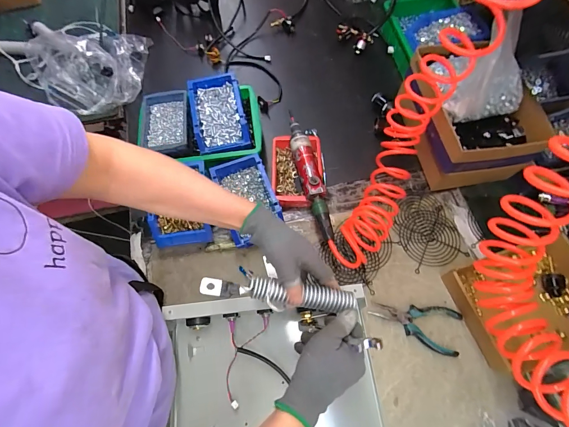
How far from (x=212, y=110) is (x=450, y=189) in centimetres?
51.9

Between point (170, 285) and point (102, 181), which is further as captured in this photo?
point (170, 285)

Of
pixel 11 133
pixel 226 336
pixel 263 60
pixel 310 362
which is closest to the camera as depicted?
pixel 11 133

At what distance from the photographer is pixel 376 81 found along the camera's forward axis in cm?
76.1

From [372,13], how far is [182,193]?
83.0 centimetres

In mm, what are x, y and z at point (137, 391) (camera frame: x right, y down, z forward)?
(-152, 184, 323)

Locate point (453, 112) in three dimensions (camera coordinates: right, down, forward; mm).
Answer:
(297, -178, 551)

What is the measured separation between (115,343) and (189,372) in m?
0.278

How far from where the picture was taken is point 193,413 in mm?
499

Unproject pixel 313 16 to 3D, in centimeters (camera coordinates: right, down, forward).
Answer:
(7.8, -53.4, 84.7)

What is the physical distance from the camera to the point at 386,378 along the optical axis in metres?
0.522

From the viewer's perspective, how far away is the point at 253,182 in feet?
2.043

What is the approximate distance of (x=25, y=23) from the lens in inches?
34.74

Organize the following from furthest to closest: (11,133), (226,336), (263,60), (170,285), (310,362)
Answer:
(263,60)
(170,285)
(226,336)
(310,362)
(11,133)

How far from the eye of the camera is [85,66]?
0.784m

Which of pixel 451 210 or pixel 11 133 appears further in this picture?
pixel 451 210

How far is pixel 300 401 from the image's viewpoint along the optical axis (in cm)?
34.6

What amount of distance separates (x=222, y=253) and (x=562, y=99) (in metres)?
0.744

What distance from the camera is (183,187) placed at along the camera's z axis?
15.15 inches

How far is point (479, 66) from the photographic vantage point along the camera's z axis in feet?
1.678

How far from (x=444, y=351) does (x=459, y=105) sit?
42.4cm

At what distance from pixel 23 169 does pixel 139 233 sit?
399mm
